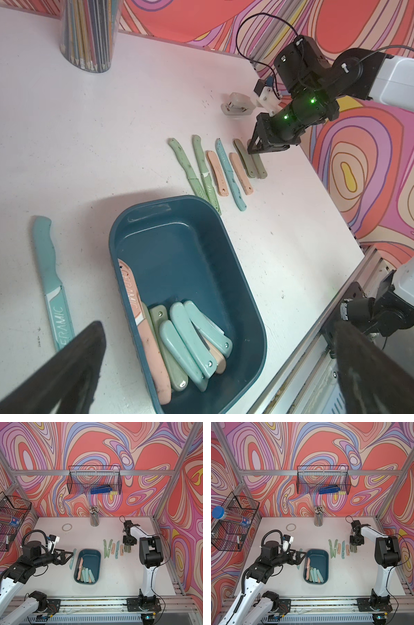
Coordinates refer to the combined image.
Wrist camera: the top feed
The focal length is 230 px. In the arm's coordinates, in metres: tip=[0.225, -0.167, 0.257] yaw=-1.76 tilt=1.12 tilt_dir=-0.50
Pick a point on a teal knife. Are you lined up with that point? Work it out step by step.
Teal knife: pixel (51, 280)
Where the gripper would land if it went straight down: (108, 350)
Offset right in the picture ≈ -0.076 m
Offset up in the picture ≈ 0.064 m
Picture right, in the arm's axes = (cos(yaw), sin(yaw)) = (cos(-1.76), sin(-1.76)) = (-0.188, -0.982)
Picture up, in the arm's axes = (-sin(yaw), cos(yaw)) = (0.982, -0.188)
Move = offset right × picture right + offset up × picture up = -0.076 × (-0.188, -0.982) + 0.064 × (0.982, -0.188) = (0.077, 0.063) m
Target = tip + move = (0.225, -0.167) + (0.077, 0.063) = (0.302, -0.104) m
Distance to move = √(0.077² + 0.063²) = 0.099 m
Lined up (within 0.02 m)? 0.099 ≥ 0.02, so no
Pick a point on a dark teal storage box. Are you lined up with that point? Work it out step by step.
Dark teal storage box: pixel (182, 251)
Where the gripper would land if it went straight down: (108, 350)
Offset right in the picture ≈ 0.078 m
Offset up in the picture ≈ 0.126 m
Picture right, in the arm's axes = (cos(yaw), sin(yaw)) = (cos(-1.76), sin(-1.76)) = (-0.188, -0.982)
Picture up, in the arm's axes = (-sin(yaw), cos(yaw)) = (0.982, -0.188)
Move = offset right × picture right + offset up × picture up = 0.078 × (-0.188, -0.982) + 0.126 × (0.982, -0.188) = (0.109, -0.100) m
Target = tip + move = (0.225, -0.167) + (0.109, -0.100) = (0.334, -0.267) m
Distance to move = √(0.109² + (-0.100)²) = 0.148 m
Lined up (within 0.02 m)? 0.148 ≥ 0.02, so no
